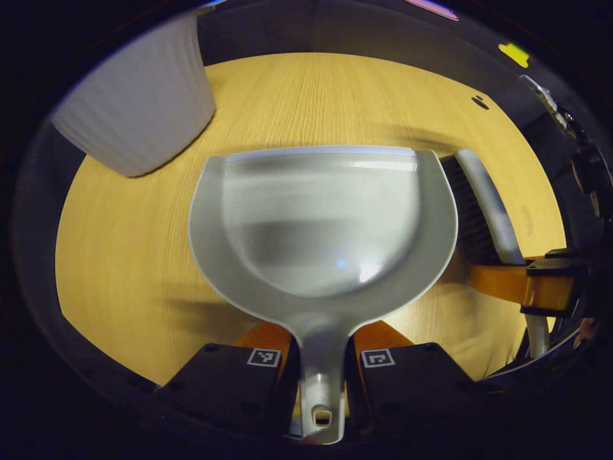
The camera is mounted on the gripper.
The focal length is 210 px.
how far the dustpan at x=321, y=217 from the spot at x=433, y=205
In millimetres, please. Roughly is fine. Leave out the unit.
93

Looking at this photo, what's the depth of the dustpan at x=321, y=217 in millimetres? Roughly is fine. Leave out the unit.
159

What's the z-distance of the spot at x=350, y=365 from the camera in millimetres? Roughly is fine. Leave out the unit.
77

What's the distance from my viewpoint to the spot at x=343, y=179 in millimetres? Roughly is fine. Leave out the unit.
163

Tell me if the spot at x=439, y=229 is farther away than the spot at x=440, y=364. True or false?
True

